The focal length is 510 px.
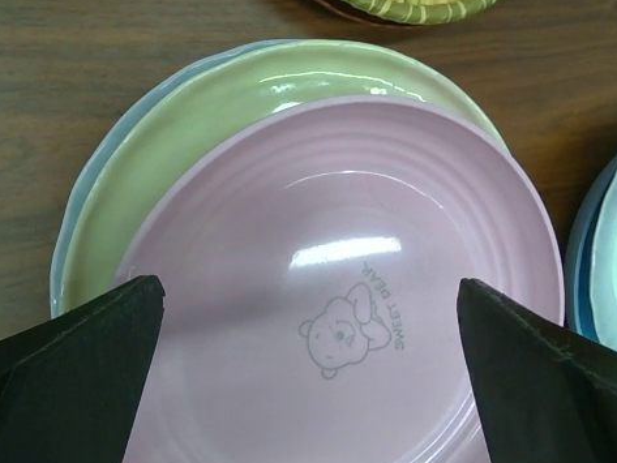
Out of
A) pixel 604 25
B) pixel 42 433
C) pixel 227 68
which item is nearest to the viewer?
pixel 42 433

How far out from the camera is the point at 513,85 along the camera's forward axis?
0.977 feet

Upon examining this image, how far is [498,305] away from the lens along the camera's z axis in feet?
0.38

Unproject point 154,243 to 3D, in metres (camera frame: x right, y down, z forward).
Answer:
(-0.052, 0.004, 0.176)

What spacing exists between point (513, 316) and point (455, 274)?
129 millimetres

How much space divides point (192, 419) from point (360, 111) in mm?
134

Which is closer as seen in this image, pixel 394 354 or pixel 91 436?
pixel 91 436

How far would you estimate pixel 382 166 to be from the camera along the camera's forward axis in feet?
0.69

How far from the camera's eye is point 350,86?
206mm

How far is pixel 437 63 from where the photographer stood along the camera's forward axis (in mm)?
277

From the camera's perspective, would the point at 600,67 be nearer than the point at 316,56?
No

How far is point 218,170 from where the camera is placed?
6.95 inches

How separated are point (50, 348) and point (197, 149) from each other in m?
0.11

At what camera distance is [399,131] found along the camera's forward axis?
0.653ft

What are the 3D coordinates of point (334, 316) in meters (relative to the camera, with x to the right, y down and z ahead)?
(0.011, 0.035, 0.216)

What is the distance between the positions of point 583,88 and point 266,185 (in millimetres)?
245

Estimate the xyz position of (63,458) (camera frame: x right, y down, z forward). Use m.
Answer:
(-0.045, 0.042, 0.099)

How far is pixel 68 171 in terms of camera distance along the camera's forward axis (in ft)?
0.73

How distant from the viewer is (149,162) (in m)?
0.18

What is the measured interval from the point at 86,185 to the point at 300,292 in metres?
0.09

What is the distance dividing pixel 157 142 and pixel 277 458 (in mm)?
137

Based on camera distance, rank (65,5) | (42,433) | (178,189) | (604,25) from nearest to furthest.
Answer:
(42,433) → (178,189) → (65,5) → (604,25)

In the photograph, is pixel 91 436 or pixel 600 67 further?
pixel 600 67
